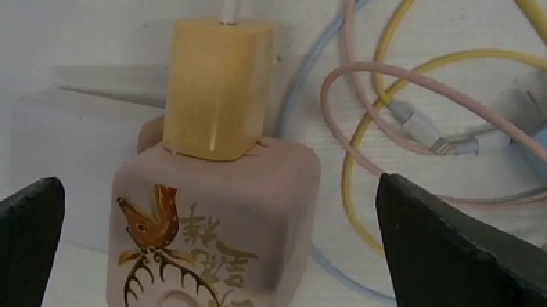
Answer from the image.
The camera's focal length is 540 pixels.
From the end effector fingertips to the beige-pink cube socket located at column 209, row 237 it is 2 centimetres.
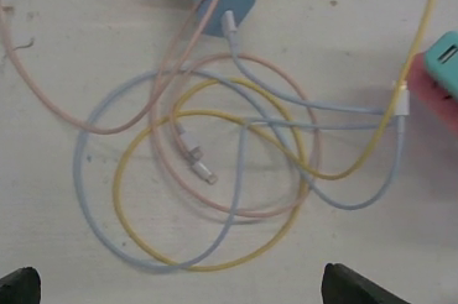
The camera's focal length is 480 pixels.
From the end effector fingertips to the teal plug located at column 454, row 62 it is 24 centimetres.
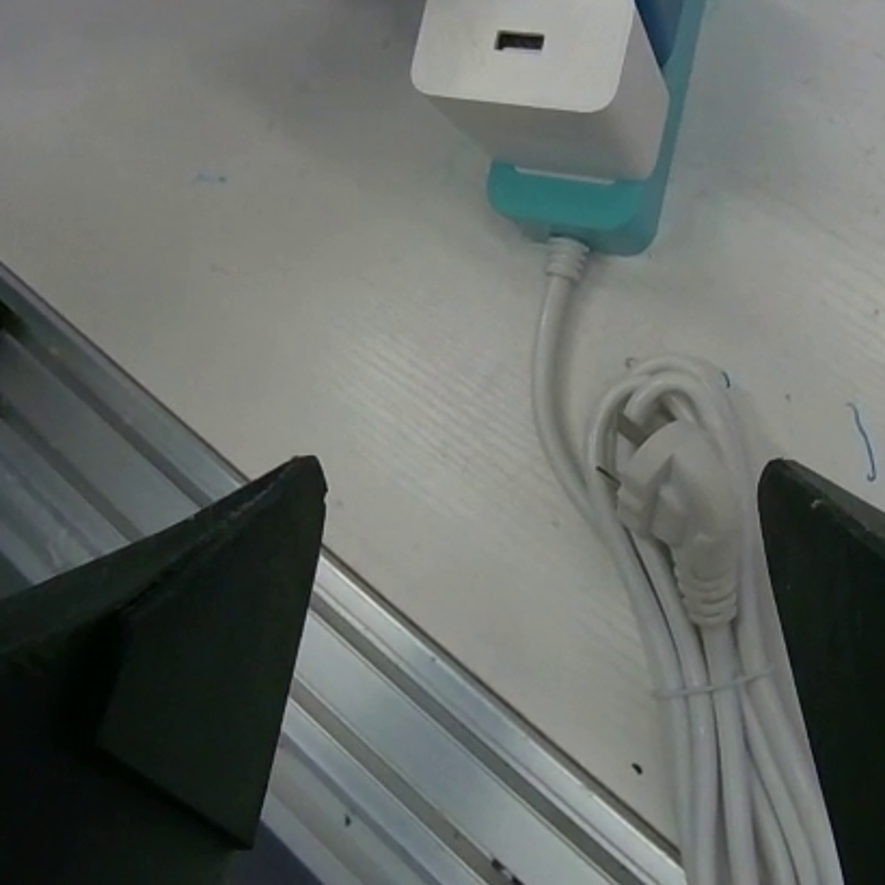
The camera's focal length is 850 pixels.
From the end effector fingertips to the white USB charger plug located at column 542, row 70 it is 10 centimetres.
